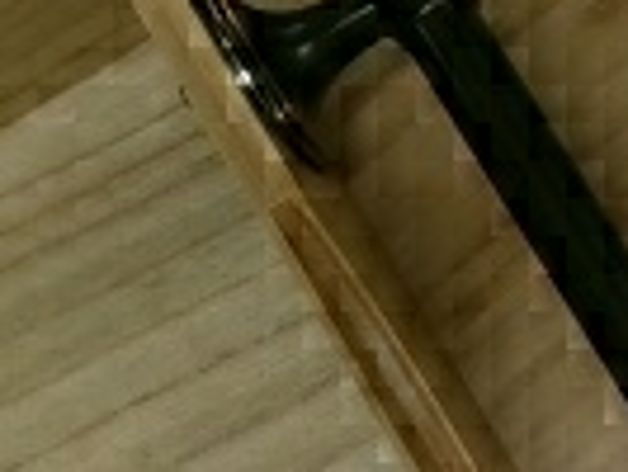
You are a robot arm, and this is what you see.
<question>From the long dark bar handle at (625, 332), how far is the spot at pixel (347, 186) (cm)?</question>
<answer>11.5 cm</answer>
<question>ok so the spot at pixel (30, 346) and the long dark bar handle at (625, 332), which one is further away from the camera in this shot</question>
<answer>the spot at pixel (30, 346)</answer>
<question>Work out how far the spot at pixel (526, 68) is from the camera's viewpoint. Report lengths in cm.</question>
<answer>44.3 cm</answer>
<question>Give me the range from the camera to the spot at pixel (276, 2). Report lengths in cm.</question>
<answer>46.6 cm</answer>
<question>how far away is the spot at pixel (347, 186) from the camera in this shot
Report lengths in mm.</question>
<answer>448 mm</answer>
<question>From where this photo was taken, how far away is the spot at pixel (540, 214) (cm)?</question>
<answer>37.6 cm</answer>
